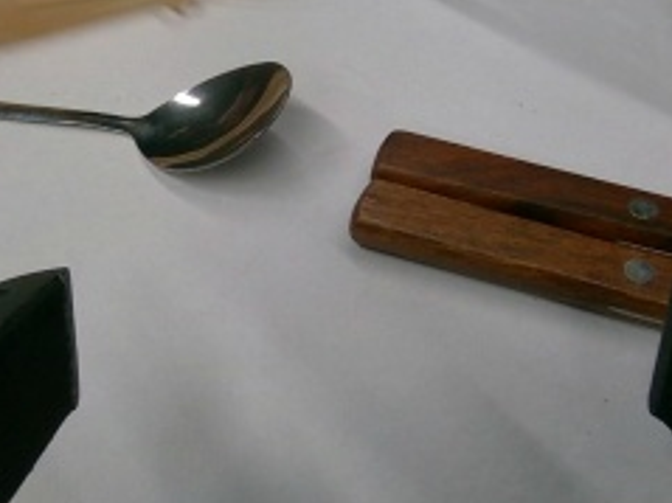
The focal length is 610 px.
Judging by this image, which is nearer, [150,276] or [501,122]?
[150,276]

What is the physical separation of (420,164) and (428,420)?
5.9cm

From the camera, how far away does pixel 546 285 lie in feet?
0.434

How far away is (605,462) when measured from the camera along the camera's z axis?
0.381 feet

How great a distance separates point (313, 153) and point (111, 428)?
0.279 ft

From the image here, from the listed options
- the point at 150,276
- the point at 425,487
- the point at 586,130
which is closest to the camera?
the point at 425,487

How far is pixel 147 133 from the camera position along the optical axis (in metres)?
0.165

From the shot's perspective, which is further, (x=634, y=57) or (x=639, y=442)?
(x=634, y=57)

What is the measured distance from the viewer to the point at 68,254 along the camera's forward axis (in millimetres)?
148

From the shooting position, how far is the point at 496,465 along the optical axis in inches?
4.59

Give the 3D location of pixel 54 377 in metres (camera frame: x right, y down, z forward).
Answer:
(-0.036, 0.016, 0.077)

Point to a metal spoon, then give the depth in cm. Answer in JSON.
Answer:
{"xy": [212, 119], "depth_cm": 15.4}

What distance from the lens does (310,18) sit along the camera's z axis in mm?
199

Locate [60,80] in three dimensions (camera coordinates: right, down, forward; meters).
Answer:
(-0.087, -0.055, 0.188)

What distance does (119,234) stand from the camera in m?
0.151

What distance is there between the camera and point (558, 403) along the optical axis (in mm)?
123

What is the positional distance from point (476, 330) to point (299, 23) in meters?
0.119

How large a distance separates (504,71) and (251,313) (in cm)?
10.4
